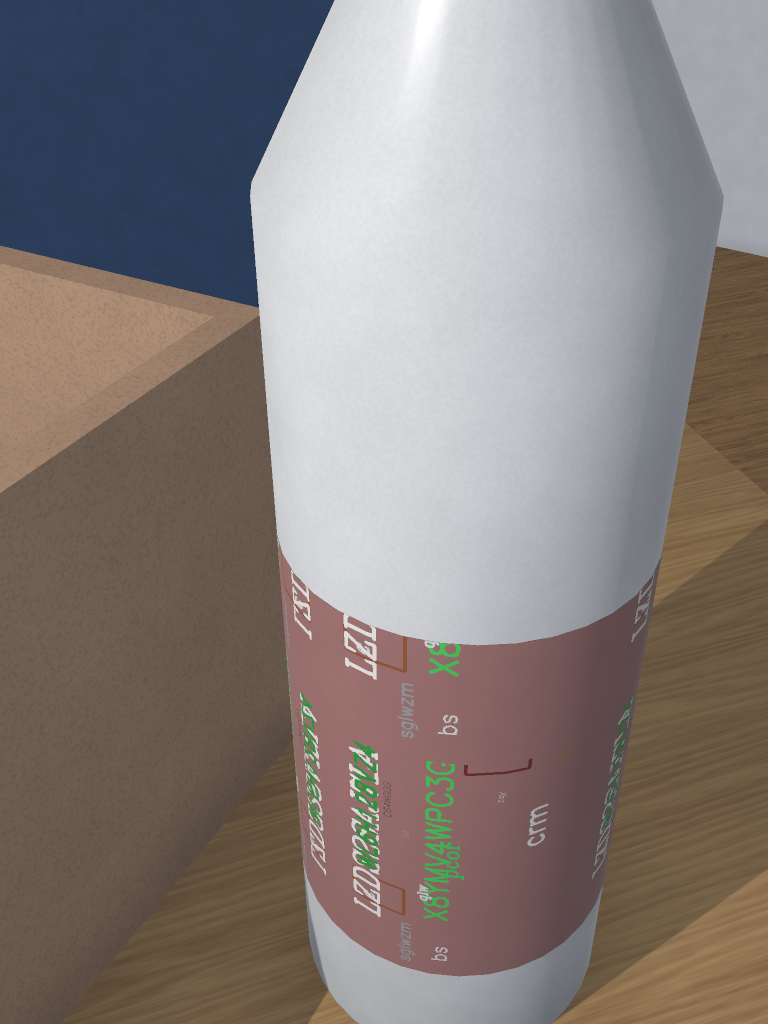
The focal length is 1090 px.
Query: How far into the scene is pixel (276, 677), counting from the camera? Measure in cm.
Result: 37.7 cm.
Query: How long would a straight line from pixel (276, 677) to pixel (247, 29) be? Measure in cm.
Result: 199.8 cm.
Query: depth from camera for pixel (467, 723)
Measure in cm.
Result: 22.9 cm.
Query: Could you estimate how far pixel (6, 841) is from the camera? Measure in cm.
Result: 26.9 cm.
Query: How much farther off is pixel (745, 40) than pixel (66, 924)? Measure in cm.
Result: 251.3 cm.
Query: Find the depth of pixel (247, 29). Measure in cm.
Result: 210.2 cm.
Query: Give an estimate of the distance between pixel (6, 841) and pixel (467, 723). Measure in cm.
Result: 12.3 cm.
